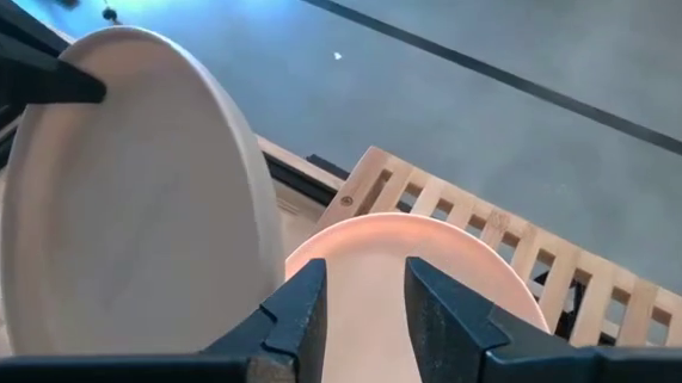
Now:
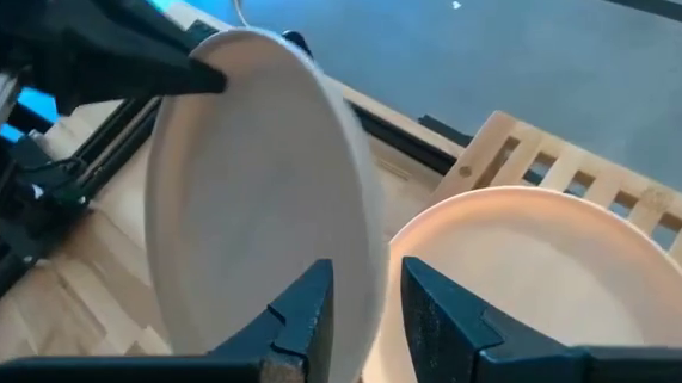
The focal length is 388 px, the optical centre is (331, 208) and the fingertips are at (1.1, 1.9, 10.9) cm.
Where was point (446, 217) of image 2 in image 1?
[331, 244]
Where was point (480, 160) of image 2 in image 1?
[359, 190]
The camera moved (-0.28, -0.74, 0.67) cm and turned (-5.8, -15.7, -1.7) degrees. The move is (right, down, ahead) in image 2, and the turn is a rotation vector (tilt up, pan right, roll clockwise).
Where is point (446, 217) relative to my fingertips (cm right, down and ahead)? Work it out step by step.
Match in image 1: (331, 244)
Lens distortion: small, but the point shifts too little to triangulate reliably
Estimated depth ≈ 26.0 cm
Right of the camera = (x - centre x) * depth / focal length = (446 - 331) * 26.0 / 388 = 7.7 cm
Down from the camera = (y - centre y) * depth / focal length = (217 - 208) * 26.0 / 388 = 0.6 cm
Offset = (right, down, depth) - fingertips = (7.7, 0.6, 26.0) - (1.1, 1.9, 10.9) = (6.6, -1.3, 15.1) cm
Would closing now pinch that exact spot? no
